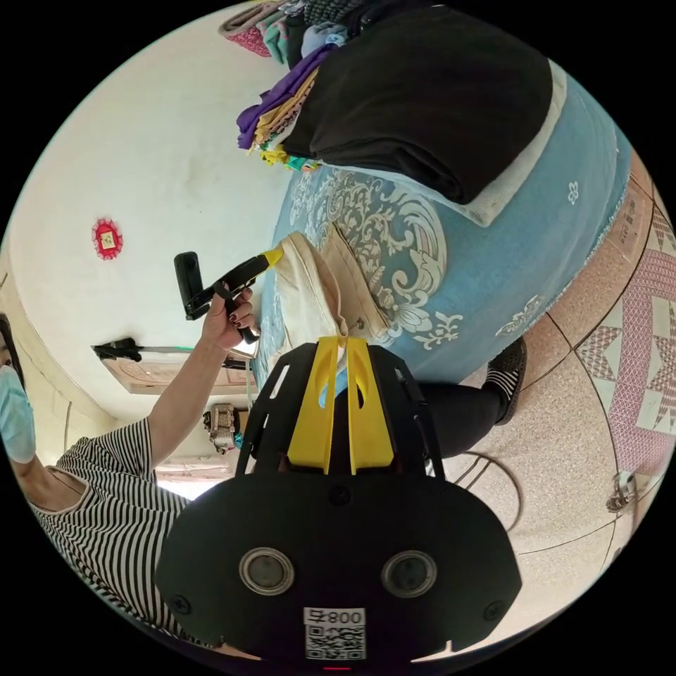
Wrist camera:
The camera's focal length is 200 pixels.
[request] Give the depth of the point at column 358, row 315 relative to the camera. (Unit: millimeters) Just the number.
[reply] 276
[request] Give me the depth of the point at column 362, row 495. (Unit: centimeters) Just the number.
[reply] 4.5
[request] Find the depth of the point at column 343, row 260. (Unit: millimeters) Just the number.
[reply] 334
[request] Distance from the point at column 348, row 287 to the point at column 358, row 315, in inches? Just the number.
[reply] 2.3
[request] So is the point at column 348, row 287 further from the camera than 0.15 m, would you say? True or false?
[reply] true
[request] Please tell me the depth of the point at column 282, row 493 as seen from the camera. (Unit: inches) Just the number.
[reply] 1.7
